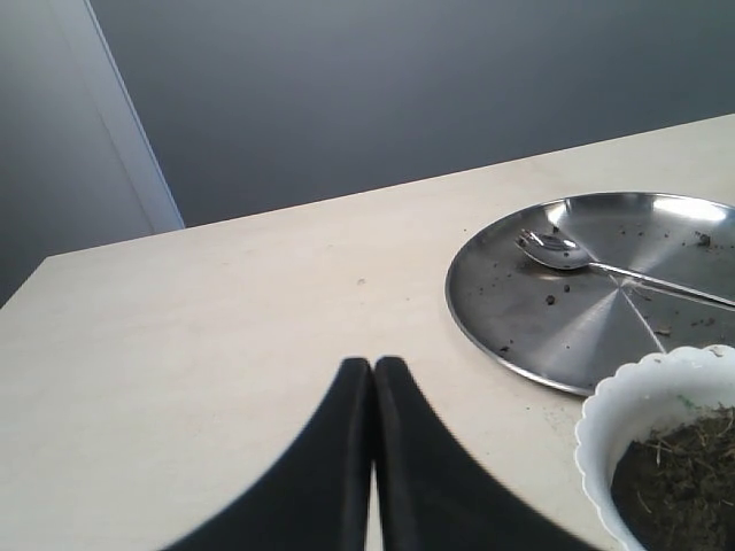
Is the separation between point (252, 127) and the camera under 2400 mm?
Yep.
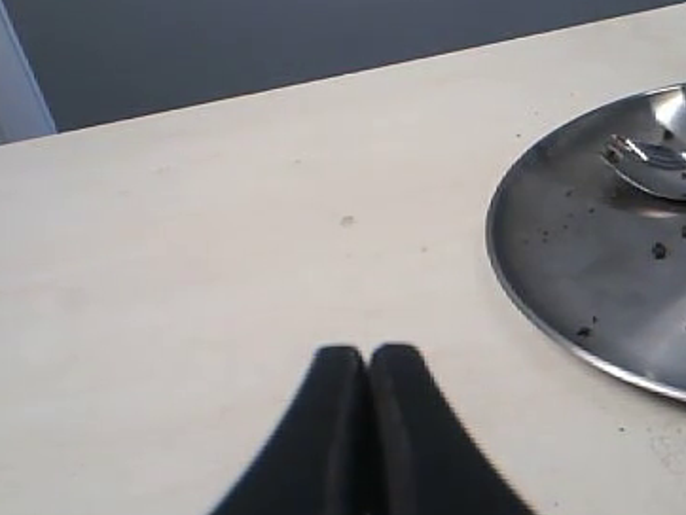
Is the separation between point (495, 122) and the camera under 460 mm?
Nope.
